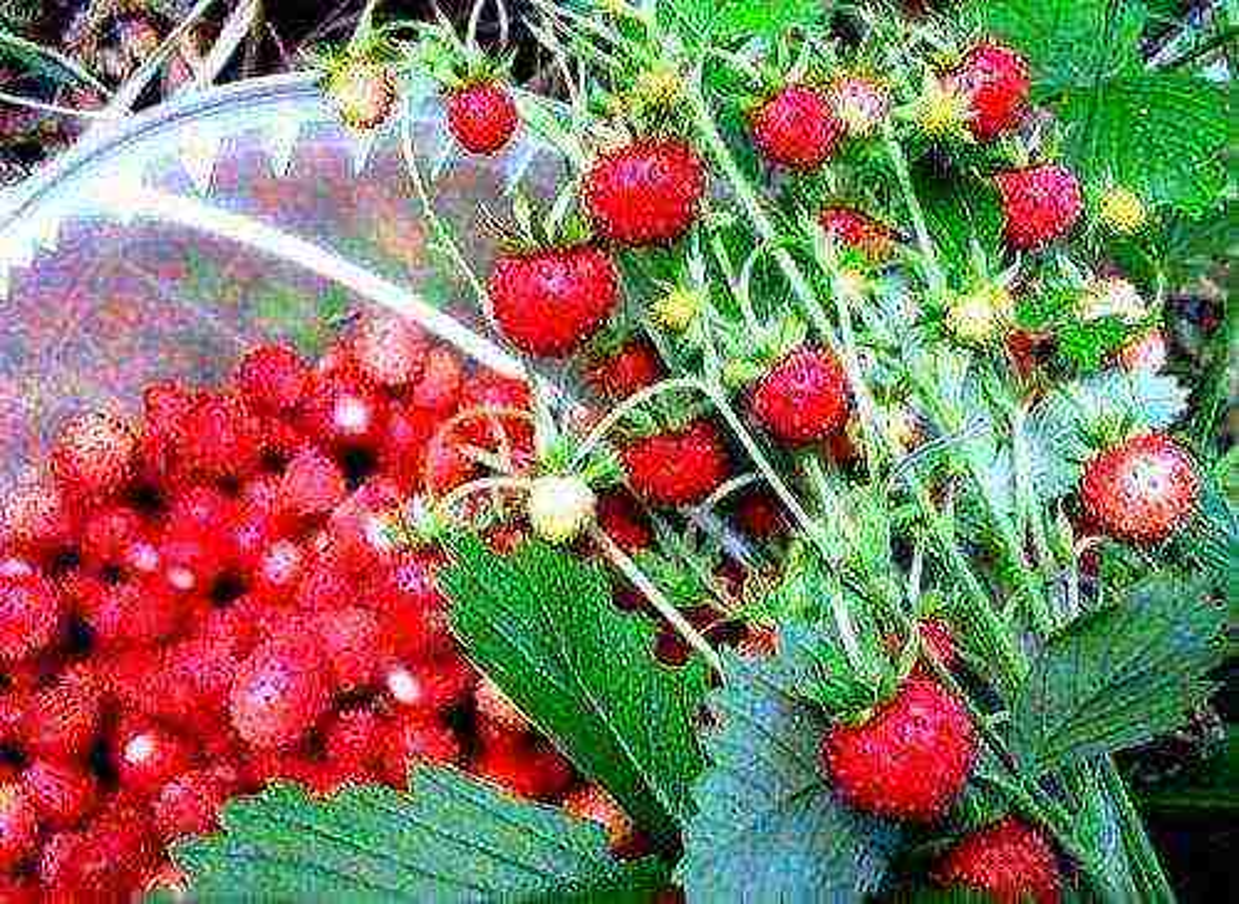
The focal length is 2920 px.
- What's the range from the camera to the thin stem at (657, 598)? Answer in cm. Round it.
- 28 cm
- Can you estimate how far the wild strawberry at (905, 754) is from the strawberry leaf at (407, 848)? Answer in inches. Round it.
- 2 in
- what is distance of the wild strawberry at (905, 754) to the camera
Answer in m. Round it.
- 0.25 m
